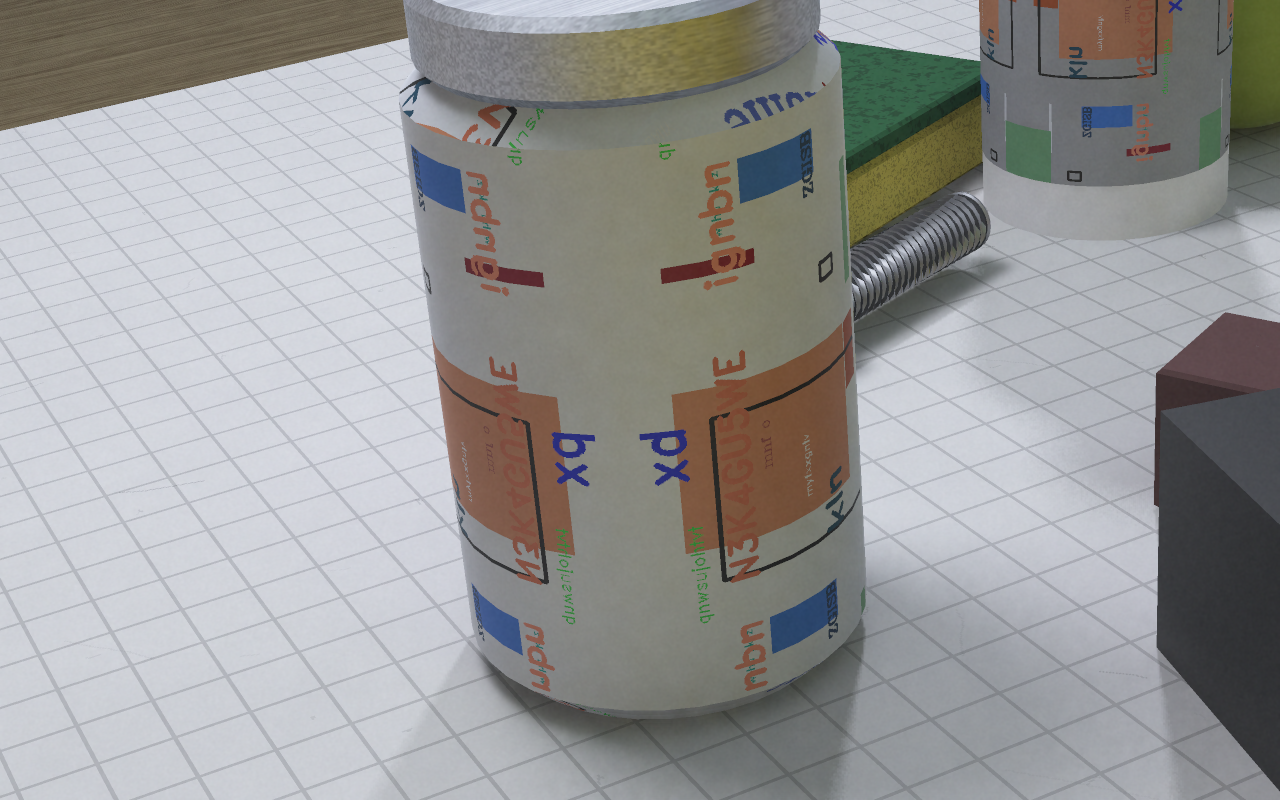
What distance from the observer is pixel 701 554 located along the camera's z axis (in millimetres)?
387

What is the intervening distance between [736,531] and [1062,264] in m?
0.216

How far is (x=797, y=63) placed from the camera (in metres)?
0.371

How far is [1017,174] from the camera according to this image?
59.1 centimetres

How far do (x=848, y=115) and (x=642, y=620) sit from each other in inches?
9.87

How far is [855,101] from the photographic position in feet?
2.028

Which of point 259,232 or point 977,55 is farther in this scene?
point 977,55

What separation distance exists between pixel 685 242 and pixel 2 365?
10.73 inches

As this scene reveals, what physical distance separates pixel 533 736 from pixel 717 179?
11.1cm

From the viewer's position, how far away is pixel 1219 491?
37.6cm

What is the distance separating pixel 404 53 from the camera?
785mm

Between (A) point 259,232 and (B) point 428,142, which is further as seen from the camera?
(A) point 259,232

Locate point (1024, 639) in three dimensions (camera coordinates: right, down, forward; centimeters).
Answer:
(7.2, 4.5, 42.2)

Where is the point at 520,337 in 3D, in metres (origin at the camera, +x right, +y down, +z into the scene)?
(-0.020, -0.010, 0.374)

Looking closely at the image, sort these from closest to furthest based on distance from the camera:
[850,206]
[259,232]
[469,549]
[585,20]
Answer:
[585,20] → [469,549] → [850,206] → [259,232]

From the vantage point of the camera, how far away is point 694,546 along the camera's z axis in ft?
1.268

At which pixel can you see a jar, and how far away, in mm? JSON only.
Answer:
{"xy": [642, 340], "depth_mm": 369}

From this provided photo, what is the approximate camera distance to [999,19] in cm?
57.8
